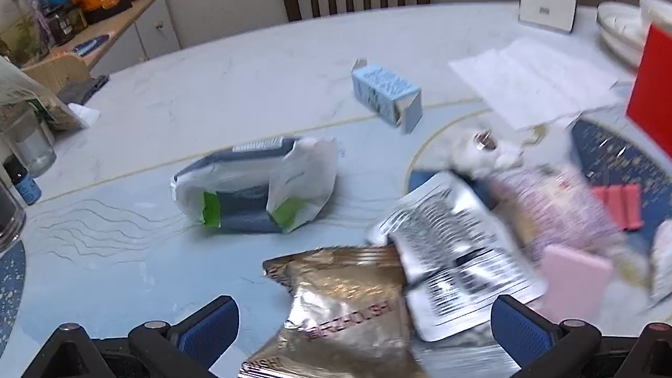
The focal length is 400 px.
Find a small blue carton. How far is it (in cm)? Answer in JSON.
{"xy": [386, 92], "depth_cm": 33.9}
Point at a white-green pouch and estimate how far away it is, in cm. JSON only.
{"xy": [260, 186], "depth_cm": 24.3}
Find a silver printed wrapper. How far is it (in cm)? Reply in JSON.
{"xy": [459, 260], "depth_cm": 20.2}
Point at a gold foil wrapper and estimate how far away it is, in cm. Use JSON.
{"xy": [344, 323], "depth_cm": 18.2}
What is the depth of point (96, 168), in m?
0.359
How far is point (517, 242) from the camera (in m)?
0.215
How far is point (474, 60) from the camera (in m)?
0.430
